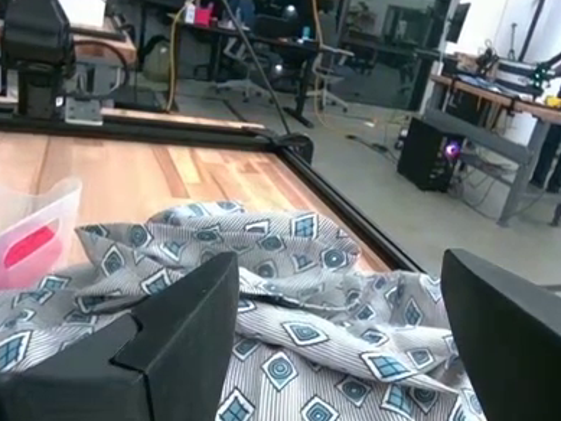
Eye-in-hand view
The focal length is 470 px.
between the grey patterned cloth at x=283, y=361 and pixel x=205, y=143 which is further from camera
Answer in a sentence. Answer: Pixel x=205, y=143 is more distant.
Could you estimate how far pixel x=212, y=149 is from the camera (centimeters)? Answer in a sentence. Answer: I'd say 77.9 centimetres.
i need the depth for pixel x=77, y=134
Use centimeters. Answer in a sentence. Answer: I'd say 70.7 centimetres.
Tell me which of pixel x=499, y=10 and pixel x=186, y=75 is more distant from the lens. Tell me briefly. Answer: Probably pixel x=186, y=75.
